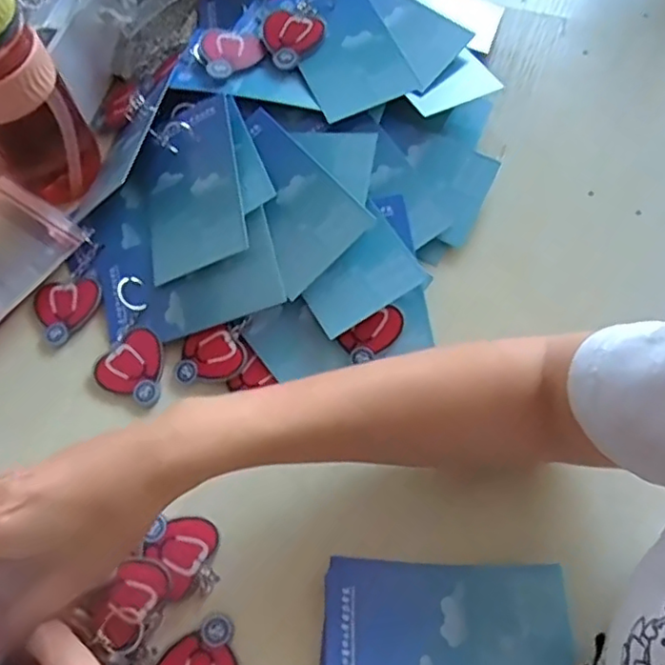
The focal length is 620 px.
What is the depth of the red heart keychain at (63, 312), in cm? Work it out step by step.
Opposite edges: (58, 282), (58, 348)
True size ≈ 5.0 cm
Size in pixels = 348 - 282 = 66 px
Depth = focal length · true size / size in pixels = 620 · 5.0 / 66 = 47.0 cm
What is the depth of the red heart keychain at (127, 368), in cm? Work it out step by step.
Opposite edges: (144, 328), (144, 408)
True size ≈ 5.6 cm
Size in pixels = 408 - 328 = 80 px
Depth = focal length · true size / size in pixels = 620 · 5.6 / 80 = 43.4 cm
